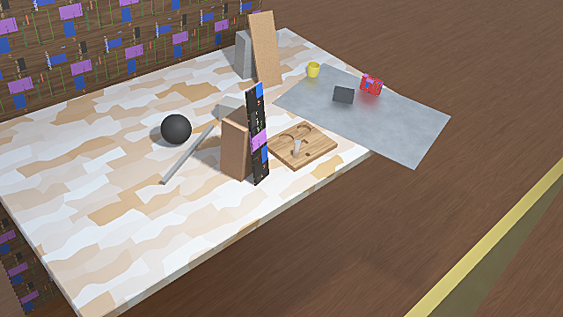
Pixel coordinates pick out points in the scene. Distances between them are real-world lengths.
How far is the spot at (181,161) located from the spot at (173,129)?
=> 6.9 cm
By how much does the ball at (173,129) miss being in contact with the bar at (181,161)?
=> 1.4 cm
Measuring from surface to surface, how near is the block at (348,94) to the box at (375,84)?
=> 4.4 cm
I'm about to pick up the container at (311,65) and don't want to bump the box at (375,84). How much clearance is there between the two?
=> 11.9 cm
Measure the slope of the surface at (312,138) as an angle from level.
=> 1 deg
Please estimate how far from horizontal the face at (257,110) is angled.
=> 79 deg
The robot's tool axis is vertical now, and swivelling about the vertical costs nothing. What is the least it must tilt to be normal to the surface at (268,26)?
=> 65 deg
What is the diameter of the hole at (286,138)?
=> 3.4 cm
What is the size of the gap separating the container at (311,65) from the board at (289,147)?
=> 21.2 cm
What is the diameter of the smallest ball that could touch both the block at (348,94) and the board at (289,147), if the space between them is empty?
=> 13.2 cm
